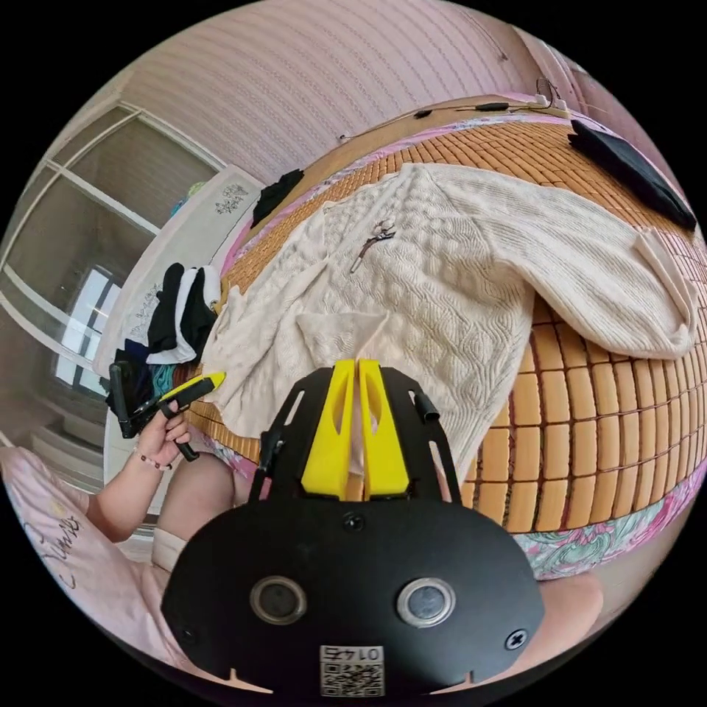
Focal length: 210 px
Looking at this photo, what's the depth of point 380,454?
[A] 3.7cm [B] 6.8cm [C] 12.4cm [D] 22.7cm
[B] 6.8cm
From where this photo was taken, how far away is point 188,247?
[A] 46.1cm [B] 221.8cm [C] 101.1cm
[C] 101.1cm
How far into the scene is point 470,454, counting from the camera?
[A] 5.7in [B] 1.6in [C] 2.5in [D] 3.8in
[A] 5.7in
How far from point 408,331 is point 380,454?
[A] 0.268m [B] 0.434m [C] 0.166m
[C] 0.166m
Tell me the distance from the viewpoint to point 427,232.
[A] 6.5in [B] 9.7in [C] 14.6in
[B] 9.7in
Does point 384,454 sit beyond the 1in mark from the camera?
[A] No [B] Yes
[B] Yes
